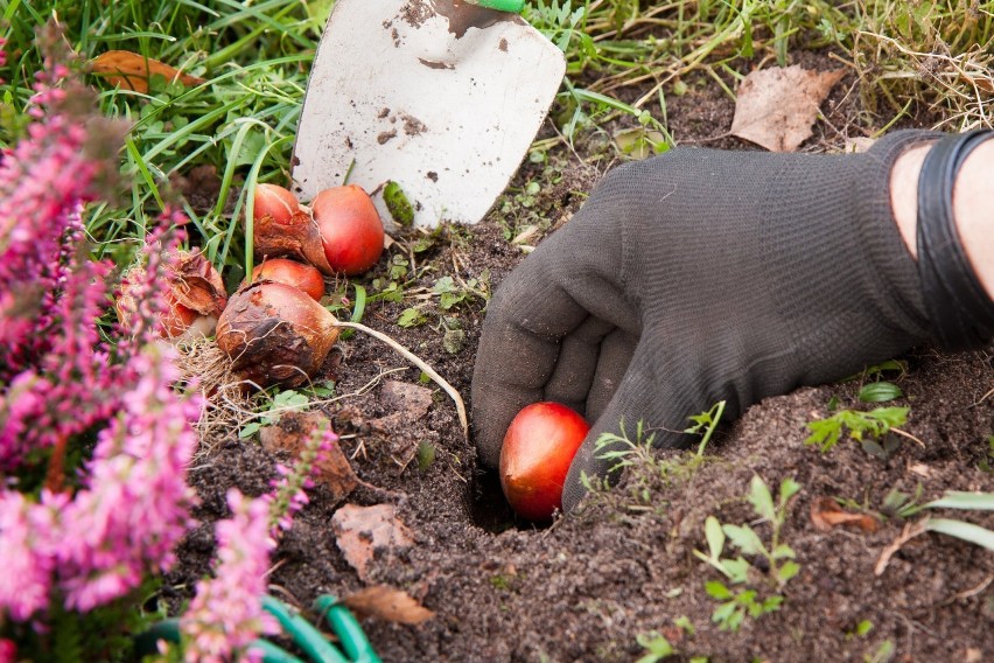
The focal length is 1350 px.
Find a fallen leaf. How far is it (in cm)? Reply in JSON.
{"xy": [781, 105], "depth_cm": 52.9}
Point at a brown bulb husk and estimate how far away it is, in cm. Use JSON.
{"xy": [275, 334], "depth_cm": 44.9}
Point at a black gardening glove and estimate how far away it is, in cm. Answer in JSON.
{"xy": [700, 293], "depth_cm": 41.9}
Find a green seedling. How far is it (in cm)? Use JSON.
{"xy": [750, 549], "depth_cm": 35.9}
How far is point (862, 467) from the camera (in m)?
0.381
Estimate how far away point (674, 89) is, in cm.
55.6
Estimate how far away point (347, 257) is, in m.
0.502
